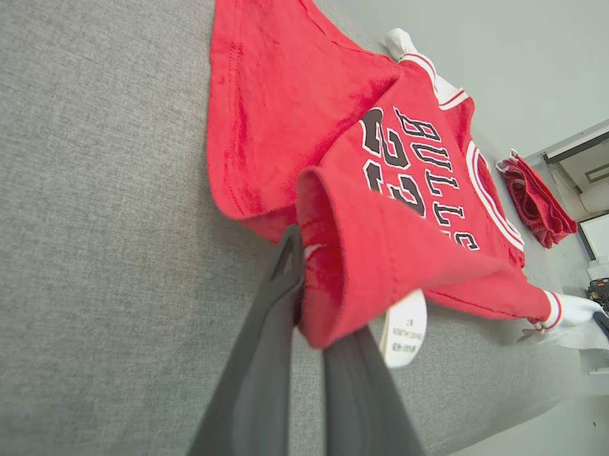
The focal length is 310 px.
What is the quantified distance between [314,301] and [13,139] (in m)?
0.127

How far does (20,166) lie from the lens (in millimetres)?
108

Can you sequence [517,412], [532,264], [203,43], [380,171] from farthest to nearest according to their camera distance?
[532,264] → [517,412] → [380,171] → [203,43]

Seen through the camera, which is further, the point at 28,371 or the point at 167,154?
the point at 167,154

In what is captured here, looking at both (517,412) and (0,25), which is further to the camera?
(517,412)

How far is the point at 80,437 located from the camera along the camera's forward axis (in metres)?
0.105

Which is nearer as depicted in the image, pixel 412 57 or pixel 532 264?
pixel 412 57

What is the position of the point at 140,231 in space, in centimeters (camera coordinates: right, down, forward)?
(-7.0, 0.1, 13.0)

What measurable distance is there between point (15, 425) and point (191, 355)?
0.199ft

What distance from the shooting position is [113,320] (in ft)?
0.383

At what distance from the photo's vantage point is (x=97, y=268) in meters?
0.117

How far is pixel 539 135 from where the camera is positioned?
1054 millimetres

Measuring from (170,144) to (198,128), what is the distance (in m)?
0.019

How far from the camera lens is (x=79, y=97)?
127mm

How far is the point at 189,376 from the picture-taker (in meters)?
0.131

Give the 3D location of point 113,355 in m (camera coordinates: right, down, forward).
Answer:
(-0.072, 0.049, 0.115)

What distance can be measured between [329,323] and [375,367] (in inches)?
0.53

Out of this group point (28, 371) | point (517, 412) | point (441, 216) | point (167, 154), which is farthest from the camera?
point (517, 412)

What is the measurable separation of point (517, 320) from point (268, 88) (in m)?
0.374

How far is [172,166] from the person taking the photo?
145 millimetres

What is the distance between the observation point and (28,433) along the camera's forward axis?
96mm

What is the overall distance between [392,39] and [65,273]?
16.65 inches

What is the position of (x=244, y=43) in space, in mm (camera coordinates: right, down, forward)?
(-39, -122, 196)
